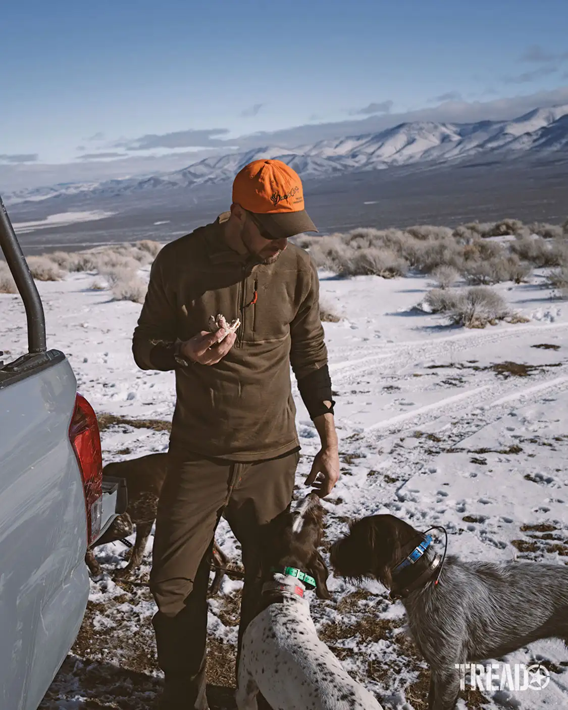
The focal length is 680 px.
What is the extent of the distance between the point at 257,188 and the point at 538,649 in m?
2.59

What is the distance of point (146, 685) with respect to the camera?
3172 millimetres

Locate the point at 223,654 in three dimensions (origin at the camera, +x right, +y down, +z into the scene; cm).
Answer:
(-30, 148, 336)

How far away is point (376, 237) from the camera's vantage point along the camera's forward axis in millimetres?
28234

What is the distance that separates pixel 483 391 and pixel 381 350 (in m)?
2.33

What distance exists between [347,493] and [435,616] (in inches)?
84.9

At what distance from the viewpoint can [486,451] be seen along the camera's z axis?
584 centimetres

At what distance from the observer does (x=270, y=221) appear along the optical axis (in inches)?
95.5

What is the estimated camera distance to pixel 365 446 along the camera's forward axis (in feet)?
20.2

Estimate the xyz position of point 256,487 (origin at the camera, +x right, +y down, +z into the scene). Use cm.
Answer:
(-11, 53, 274)

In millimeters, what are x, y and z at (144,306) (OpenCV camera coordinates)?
(-547, -190, 2656)

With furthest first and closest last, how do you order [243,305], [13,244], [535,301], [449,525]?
[535,301]
[449,525]
[243,305]
[13,244]

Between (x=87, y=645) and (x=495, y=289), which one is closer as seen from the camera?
(x=87, y=645)

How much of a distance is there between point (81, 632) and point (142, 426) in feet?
10.4

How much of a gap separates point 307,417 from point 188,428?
163 inches

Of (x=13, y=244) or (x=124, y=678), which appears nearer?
(x=13, y=244)

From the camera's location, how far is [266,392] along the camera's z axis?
2.66 meters

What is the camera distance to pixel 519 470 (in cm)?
539

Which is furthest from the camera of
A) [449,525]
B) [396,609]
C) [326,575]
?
[449,525]

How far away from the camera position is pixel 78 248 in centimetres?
4906

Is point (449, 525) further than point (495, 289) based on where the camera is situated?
No

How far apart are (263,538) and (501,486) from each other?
2.89 m

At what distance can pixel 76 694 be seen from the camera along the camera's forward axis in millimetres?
3080
